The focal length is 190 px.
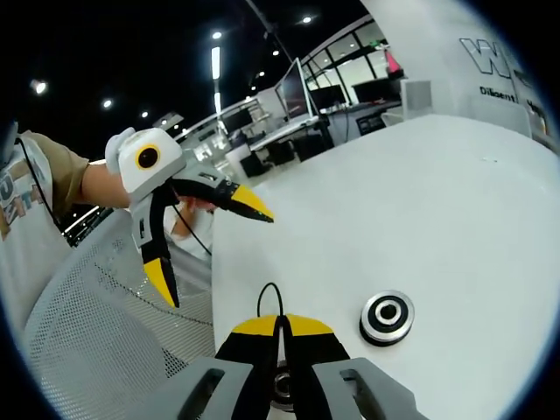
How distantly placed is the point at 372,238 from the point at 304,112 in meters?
0.554

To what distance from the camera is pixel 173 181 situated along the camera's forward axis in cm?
18.5

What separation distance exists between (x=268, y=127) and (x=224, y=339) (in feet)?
13.940

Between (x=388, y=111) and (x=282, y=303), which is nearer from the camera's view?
(x=282, y=303)

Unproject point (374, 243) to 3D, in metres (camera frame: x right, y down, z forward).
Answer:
(0.104, 0.023, 0.188)

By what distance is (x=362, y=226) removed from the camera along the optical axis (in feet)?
0.724

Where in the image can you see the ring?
(269,286)

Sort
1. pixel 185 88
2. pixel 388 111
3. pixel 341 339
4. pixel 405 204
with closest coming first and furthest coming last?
pixel 341 339 < pixel 405 204 < pixel 388 111 < pixel 185 88

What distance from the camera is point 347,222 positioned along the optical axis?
0.238 metres

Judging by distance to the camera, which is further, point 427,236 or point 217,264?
point 217,264

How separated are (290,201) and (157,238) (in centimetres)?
25.4

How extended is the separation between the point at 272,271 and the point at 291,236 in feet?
0.208

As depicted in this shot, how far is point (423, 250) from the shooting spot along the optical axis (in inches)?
5.84

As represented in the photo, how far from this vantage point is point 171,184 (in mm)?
187

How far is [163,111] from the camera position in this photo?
8.509 feet

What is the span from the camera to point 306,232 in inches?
10.17

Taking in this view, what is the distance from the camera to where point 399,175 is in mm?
280

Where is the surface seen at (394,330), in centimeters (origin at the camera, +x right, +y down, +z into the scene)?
(7.7, 7.3, 9.4)
